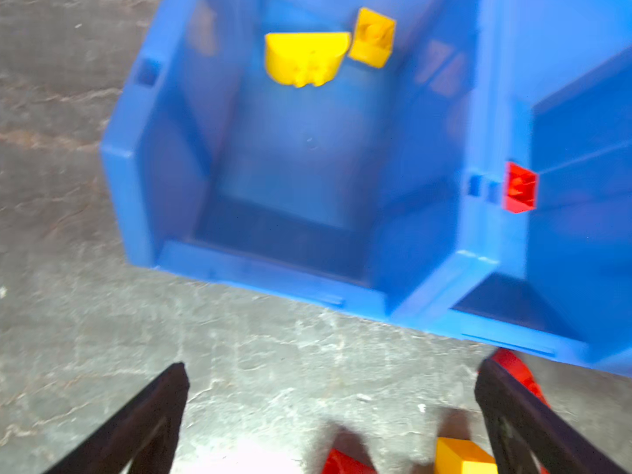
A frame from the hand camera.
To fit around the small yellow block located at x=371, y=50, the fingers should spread 1.3 inches.
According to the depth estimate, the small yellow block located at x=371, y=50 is 9.7 inches from the camera.
